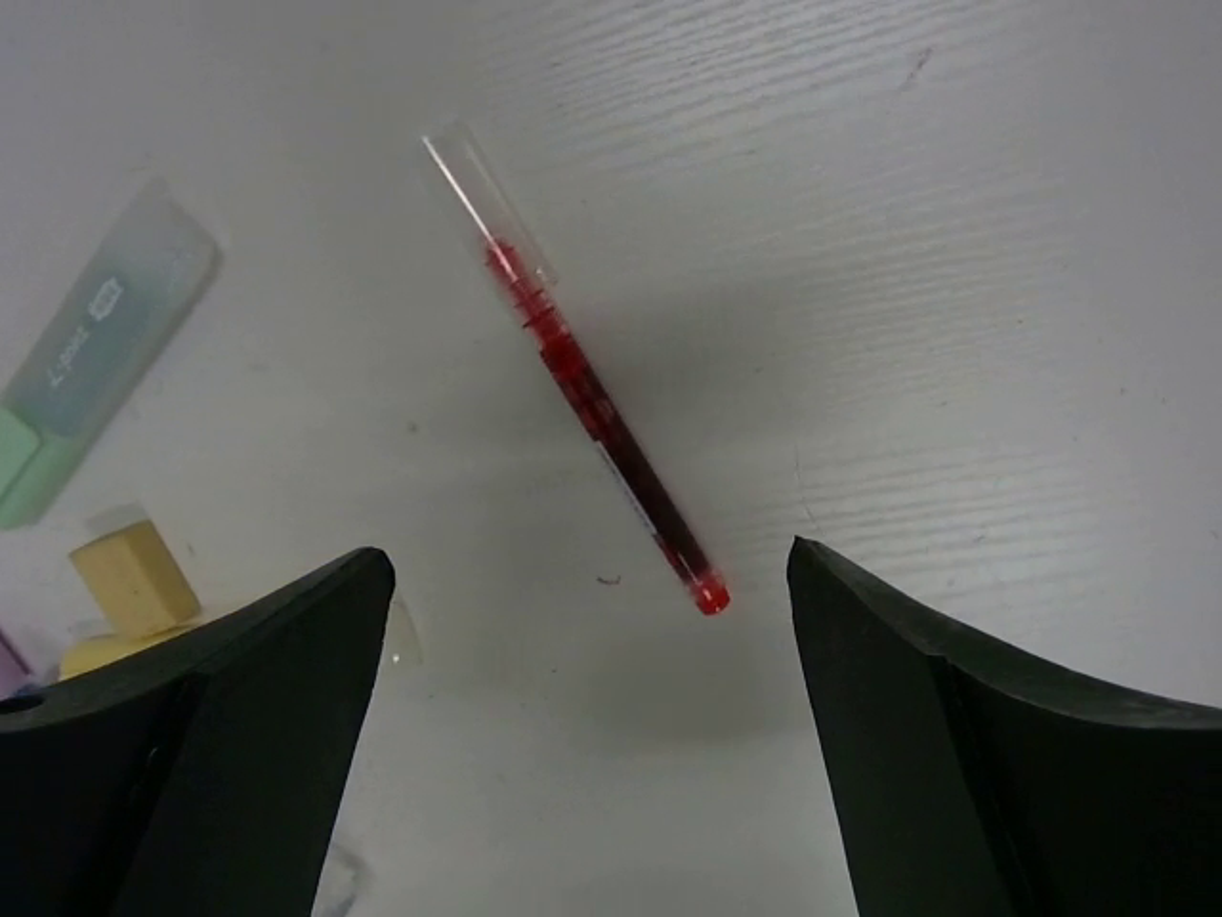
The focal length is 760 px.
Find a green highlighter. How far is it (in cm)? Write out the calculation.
Position in the image: (86, 352)
Edge pixels: (44, 331), (130, 390)
Size in the image = √((130 − 44)² + (390 − 331)²) = 104 px
Actual size ≈ 3.0 cm
Distance from the camera = focal length × actual size ÷ size in the image = 760 × 3.0 ÷ 104 = 21.9 cm
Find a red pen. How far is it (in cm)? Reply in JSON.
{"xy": [581, 409], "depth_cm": 20.6}
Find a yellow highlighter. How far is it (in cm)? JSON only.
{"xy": [126, 574], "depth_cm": 22.6}
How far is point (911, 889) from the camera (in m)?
0.088
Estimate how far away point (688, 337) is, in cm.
19.7
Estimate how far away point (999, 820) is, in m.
0.067
